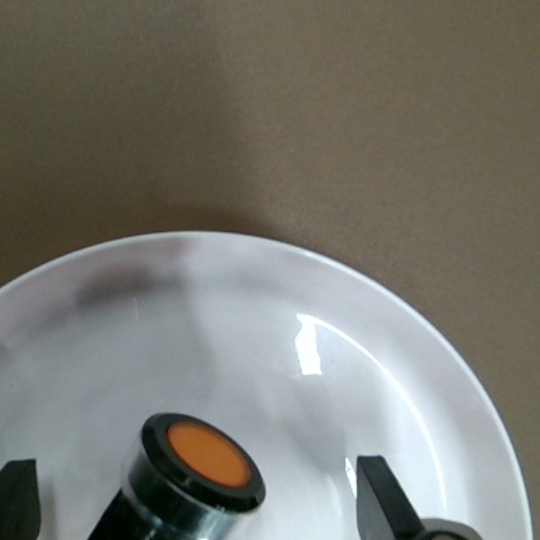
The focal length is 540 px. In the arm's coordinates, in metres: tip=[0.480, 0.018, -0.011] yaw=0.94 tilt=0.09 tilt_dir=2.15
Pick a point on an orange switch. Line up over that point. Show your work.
Orange switch: pixel (189, 486)
Going straight down, the gripper lands at: (197, 467)
Error right in the picture ≈ -0.001 m
Error up in the picture ≈ 0.013 m (measured in the arm's xy plane; from this camera angle, the point appears below the landing spot)
Picture right, in the arm's axes = (cos(yaw), sin(yaw)) = (cos(0.94), sin(0.94)) = (0.590, 0.808)
Picture up, in the arm's axes = (-sin(yaw), cos(yaw)) = (-0.808, 0.590)
Move = error right × picture right + error up × picture up = -0.001 × (0.590, 0.808) + 0.013 × (-0.808, 0.590) = (-0.011, 0.007) m
Target = tip + move = (0.480, 0.018) + (-0.011, 0.007) = (0.469, 0.025) m
Length of the move = √((-0.011)² + 0.007²) = 0.013 m
Lined up already (within 0.02 m)? 0.013 < 0.02, so yes
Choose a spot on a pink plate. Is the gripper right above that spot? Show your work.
Pink plate: pixel (370, 354)
Going straight down, the gripper lands at: (197, 467)
Error right in the picture ≈ 0.051 m
Error up in the picture ≈ 0.036 m
Picture right, in the arm's axes = (cos(yaw), sin(yaw)) = (cos(0.94), sin(0.94)) = (0.590, 0.808)
Picture up, in the arm's axes = (-sin(yaw), cos(yaw)) = (-0.808, 0.590)
Move = error right × picture right + error up × picture up = 0.051 × (0.590, 0.808) + 0.036 × (-0.808, 0.590) = (0.001, 0.062) m
Target = tip + move = (0.480, 0.018) + (0.001, 0.062) = (0.481, 0.080) m
Length of the move = √(0.001² + 0.062²) = 0.062 m
Lined up (within 0.02 m)? 0.062 ≥ 0.02, so no
